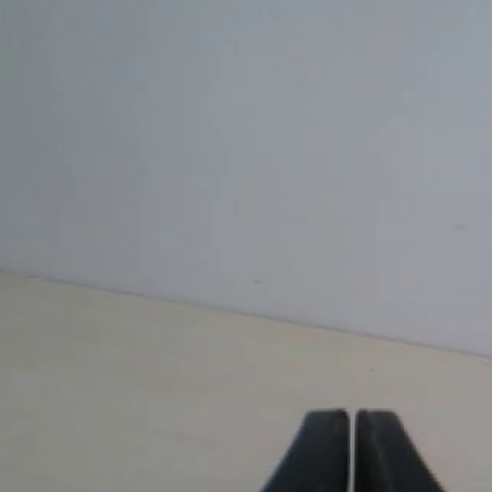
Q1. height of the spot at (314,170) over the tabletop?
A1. Relative to the tabletop, the height of the spot at (314,170) is 15.3 centimeters.

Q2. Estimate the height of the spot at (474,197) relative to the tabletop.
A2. The spot at (474,197) is 15.7 centimeters above the tabletop.

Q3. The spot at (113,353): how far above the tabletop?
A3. Relative to the tabletop, the height of the spot at (113,353) is 0.0 centimeters.

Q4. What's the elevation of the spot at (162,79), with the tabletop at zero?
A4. Measured up from the tabletop, the spot at (162,79) is at 20.4 centimeters.

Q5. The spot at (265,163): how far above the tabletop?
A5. Measured up from the tabletop, the spot at (265,163) is at 15.1 centimeters.

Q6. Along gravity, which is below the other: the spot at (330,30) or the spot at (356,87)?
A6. The one that's lower is the spot at (356,87).

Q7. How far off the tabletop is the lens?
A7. The camera is 30.9 centimeters above the tabletop.

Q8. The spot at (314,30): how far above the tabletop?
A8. Measured up from the tabletop, the spot at (314,30) is at 26.6 centimeters.

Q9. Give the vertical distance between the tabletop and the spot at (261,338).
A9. Measured up from the tabletop, the spot at (261,338) is at 0.0 centimeters.

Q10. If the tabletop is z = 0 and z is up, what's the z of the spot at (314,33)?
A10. The spot at (314,33) is 26.3 centimeters above the tabletop.

